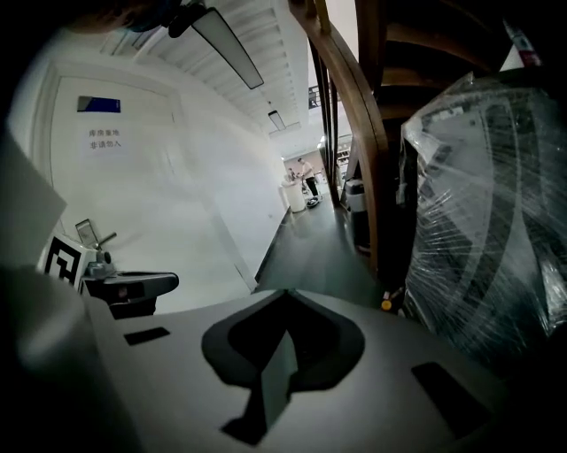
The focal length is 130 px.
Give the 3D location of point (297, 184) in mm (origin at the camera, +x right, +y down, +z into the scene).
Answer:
(239, -1022, 3220)

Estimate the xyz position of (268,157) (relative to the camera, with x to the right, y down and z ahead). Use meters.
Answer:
(-0.478, -1.747, 3.214)

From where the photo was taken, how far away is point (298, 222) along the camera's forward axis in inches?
106.83

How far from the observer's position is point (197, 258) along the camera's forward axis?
802 mm

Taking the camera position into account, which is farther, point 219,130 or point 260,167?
point 260,167

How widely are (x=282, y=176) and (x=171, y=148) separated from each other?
12.121ft

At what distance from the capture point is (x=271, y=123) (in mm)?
3146

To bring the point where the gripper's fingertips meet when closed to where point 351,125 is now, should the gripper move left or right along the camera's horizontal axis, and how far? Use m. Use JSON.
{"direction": "right", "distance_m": 0.396}

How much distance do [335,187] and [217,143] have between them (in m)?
2.164

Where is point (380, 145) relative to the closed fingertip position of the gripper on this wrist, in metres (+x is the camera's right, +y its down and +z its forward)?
(0.525, -0.502, 0.489)

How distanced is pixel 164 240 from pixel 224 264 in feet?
1.733

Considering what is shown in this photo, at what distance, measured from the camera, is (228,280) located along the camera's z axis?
1027 millimetres

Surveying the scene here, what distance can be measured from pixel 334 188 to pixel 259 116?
7.812 feet

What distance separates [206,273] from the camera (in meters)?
0.847

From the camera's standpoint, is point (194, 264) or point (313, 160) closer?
point (194, 264)

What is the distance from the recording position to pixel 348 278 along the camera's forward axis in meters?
1.060

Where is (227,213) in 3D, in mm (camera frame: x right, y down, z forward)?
(-581, -118, 1229)

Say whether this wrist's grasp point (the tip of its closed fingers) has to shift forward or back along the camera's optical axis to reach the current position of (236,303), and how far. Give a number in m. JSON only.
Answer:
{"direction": "back", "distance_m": 0.030}

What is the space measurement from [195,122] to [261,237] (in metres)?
1.542

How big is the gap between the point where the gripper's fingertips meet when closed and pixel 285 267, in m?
1.469

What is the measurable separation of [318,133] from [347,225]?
15.115 ft

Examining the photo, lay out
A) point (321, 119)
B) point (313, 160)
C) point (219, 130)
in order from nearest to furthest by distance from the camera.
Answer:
1. point (219, 130)
2. point (321, 119)
3. point (313, 160)

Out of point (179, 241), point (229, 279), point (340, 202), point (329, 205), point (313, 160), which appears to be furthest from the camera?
point (313, 160)

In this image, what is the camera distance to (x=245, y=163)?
6.153 ft

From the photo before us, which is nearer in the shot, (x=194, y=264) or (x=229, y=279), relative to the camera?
(x=194, y=264)

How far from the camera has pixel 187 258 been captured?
731mm

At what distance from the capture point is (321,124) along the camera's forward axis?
3.874 metres
